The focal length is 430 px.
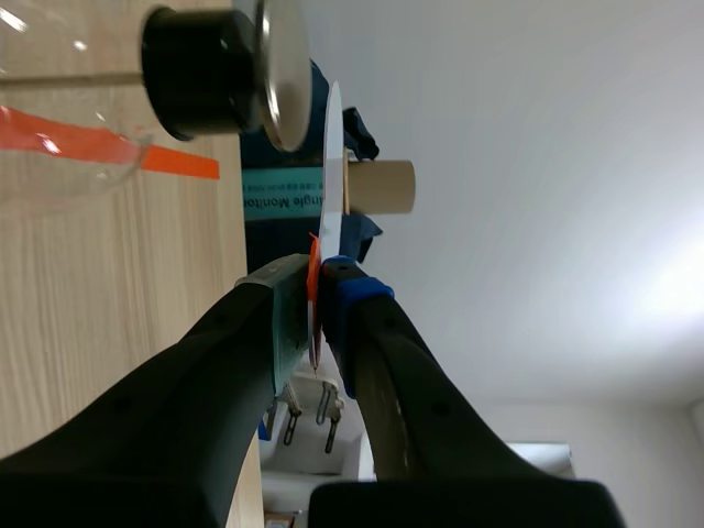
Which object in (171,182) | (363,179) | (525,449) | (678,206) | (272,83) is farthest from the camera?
(525,449)

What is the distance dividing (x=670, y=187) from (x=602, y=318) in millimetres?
669

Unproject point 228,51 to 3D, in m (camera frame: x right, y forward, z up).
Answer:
(-0.036, 0.118, 0.058)

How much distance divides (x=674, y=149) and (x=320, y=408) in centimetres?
174.8

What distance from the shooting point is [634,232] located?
4.239 ft

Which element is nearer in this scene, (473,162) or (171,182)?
(171,182)

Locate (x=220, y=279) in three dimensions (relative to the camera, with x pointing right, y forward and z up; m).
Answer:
(-0.143, 0.443, -0.019)

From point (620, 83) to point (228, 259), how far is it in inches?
38.20

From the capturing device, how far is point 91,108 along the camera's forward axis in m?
0.261

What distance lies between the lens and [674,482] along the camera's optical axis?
2.093 m

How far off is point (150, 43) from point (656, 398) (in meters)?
2.722

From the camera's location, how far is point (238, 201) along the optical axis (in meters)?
0.495

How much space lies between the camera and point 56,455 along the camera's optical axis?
5.4 cm

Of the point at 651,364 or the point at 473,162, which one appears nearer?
the point at 473,162

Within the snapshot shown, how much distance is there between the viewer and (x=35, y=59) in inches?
8.62

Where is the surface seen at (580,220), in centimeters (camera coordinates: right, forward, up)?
(66.0, 127.5, 12.3)

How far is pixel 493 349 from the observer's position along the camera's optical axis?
191.5 centimetres

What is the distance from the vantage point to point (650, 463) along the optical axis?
214.9cm

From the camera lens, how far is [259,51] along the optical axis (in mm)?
109

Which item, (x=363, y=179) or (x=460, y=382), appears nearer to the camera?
(x=363, y=179)

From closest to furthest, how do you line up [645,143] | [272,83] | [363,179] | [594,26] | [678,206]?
[272,83]
[363,179]
[594,26]
[645,143]
[678,206]

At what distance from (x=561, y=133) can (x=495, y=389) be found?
1565 millimetres

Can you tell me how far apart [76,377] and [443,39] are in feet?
3.076
